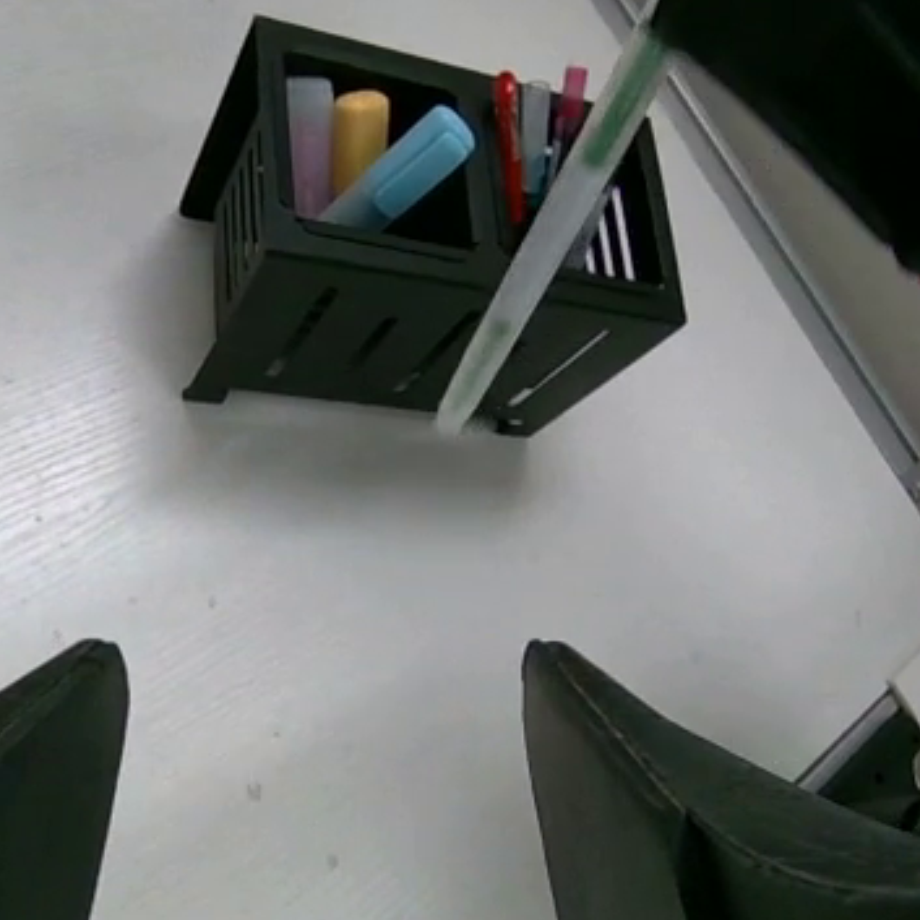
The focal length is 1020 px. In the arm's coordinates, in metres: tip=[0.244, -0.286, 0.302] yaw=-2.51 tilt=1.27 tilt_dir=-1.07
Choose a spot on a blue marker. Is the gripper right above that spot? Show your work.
Blue marker: at (439, 144)
Spot straight below the gripper: (68, 826)
Error right in the image ≈ 0.099 m
Error up in the image ≈ 0.245 m
Image right, in the arm's axes = (cos(yaw), sin(yaw)) = (cos(-2.51), sin(-2.51)) = (-0.807, -0.590)
Image up, in the arm's axes = (-sin(yaw), cos(yaw)) = (0.590, -0.807)
Move = error right * image right + error up * image up = 0.099 * (-0.807, -0.590) + 0.245 * (0.590, -0.807) = (0.065, -0.256) m
Target = tip + move = (0.244, -0.286) + (0.065, -0.256) = (0.309, -0.542) m
Length of the move = sqrt(0.065^2 + (-0.256)^2) = 0.264 m
Lined up (within 0.02 m)? 0.264 >= 0.02, so no
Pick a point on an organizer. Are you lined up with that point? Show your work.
Organizer: at (329, 311)
Spot straight below the gripper: (68, 826)
Error right in the image ≈ 0.071 m
Error up in the image ≈ 0.191 m
Image right, in the arm's axes = (cos(yaw), sin(yaw)) = (cos(-2.51), sin(-2.51)) = (-0.807, -0.590)
Image up, in the arm's axes = (-sin(yaw), cos(yaw)) = (0.590, -0.807)
Move = error right * image right + error up * image up = 0.071 * (-0.807, -0.590) + 0.191 * (0.590, -0.807) = (0.055, -0.196) m
Target = tip + move = (0.244, -0.286) + (0.055, -0.196) = (0.299, -0.482) m
Length of the move = sqrt(0.055^2 + (-0.196)^2) = 0.204 m
Lined up (within 0.02 m)? 0.204 >= 0.02, so no
